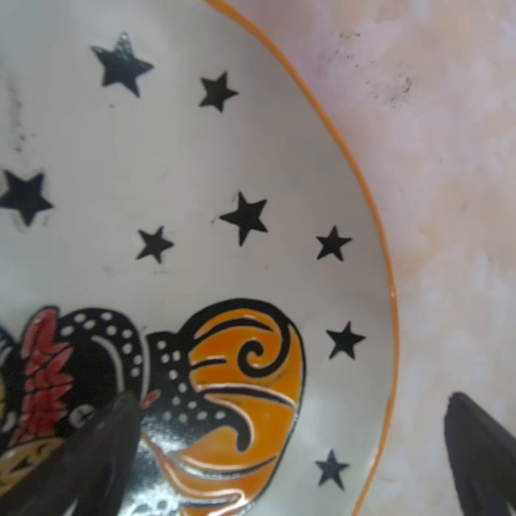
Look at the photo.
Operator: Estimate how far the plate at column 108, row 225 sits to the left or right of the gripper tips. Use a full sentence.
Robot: The horizontal offset in the image from the tool tip to the plate at column 108, row 225 is 5.0 cm left.
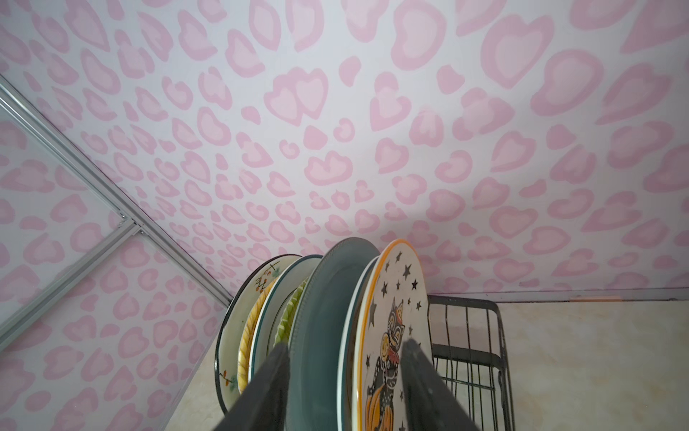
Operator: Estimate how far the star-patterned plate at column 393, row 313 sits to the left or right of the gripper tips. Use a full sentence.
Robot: The horizontal offset in the image from the tool tip to the star-patterned plate at column 393, row 313 is 5.6 cm right.
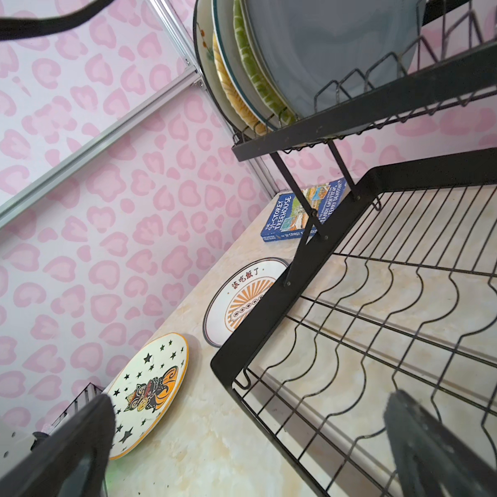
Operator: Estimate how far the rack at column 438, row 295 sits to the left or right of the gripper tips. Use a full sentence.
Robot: The horizontal offset in the image from the tool tip to the rack at column 438, row 295 is 21.9 cm right.
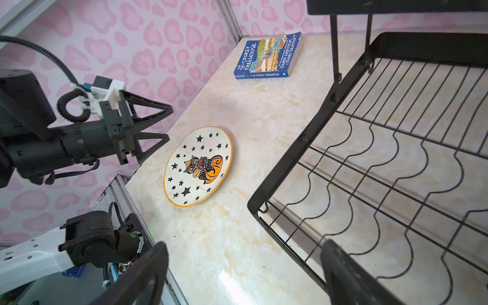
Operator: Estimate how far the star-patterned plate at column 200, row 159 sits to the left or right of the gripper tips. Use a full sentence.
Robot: The horizontal offset in the image from the tool tip to the star-patterned plate at column 200, row 159 is 11.2 cm left.
